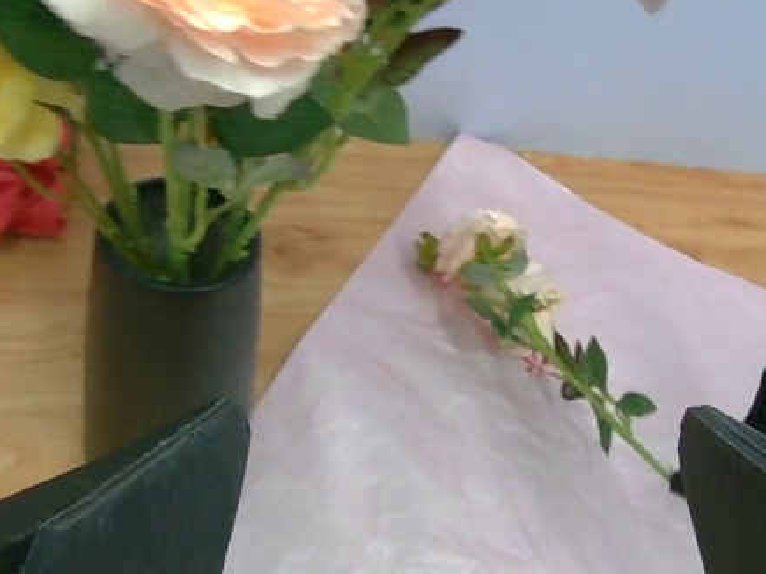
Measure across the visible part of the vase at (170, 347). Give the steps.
Actual size ≈ 8.1 cm
Opposite edges: (85, 347), (256, 347)
Size in the image = 256 - 85 = 171 px
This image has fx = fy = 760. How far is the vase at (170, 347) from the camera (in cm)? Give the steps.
Depth = focal length * actual size / size in the image = 760 * 8.1 / 171 = 36.0 cm
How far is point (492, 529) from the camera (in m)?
0.53
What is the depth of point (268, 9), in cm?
13.9
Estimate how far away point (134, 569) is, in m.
0.10
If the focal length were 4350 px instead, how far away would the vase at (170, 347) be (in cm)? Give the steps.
Depth = focal length * actual size / size in the image = 4350 * 8.1 / 171 = 206.1 cm
